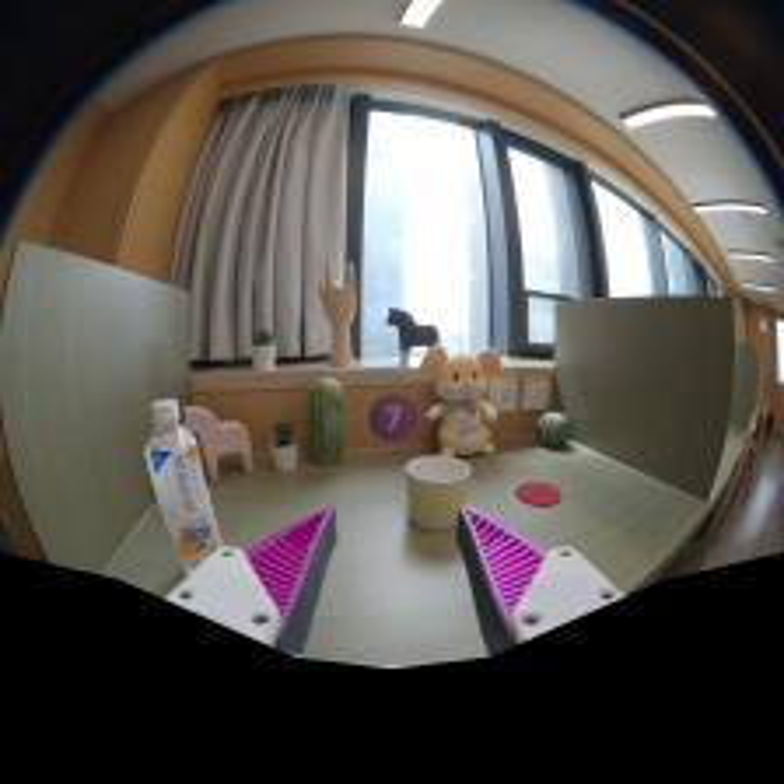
To give the purple round clock more sideways clearance from the pink disc, which way should the purple round clock be slid in the image, right or left? -> left
If a depth map placed the wooden hand model at the distance where the cream-coloured cup really is, would the mapped distance for the wooden hand model be too high or too low? -> too low
From the camera's view, does putting your hand on the left side of the pink disc and pushing move the pink disc toward the plush horse? -> no
When painting this scene from back to front, would the pink disc be painted before the wooden hand model? -> no
